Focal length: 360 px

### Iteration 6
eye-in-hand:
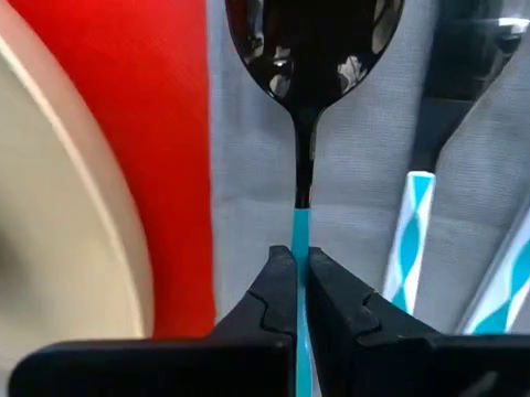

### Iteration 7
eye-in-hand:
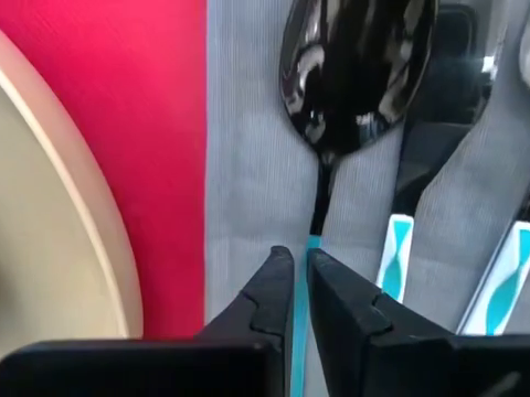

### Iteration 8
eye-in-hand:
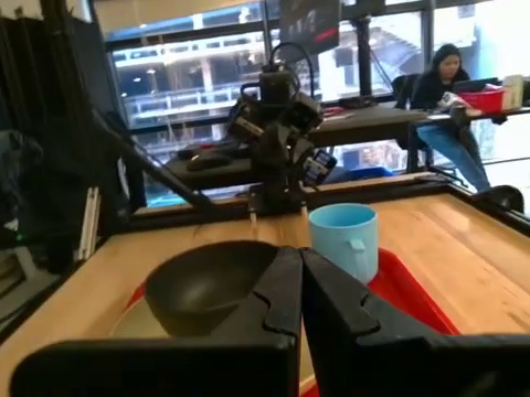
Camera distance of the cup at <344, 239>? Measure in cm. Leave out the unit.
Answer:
41.5
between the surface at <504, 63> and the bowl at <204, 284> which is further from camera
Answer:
surface at <504, 63>
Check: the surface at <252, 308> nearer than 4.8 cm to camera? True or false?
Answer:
False
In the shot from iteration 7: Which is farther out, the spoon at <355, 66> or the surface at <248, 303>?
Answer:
spoon at <355, 66>
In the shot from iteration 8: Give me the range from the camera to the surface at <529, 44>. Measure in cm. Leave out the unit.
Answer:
329.7
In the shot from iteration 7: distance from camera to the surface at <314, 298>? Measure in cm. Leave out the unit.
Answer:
9.1
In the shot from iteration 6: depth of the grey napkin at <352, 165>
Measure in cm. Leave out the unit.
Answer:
10.4
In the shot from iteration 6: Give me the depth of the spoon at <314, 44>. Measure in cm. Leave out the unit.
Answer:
7.9
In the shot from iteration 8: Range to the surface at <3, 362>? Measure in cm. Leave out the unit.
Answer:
40.2
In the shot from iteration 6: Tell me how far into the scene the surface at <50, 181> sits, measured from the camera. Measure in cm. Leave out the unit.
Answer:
14.1
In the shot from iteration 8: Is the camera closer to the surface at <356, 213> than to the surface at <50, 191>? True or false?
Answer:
True
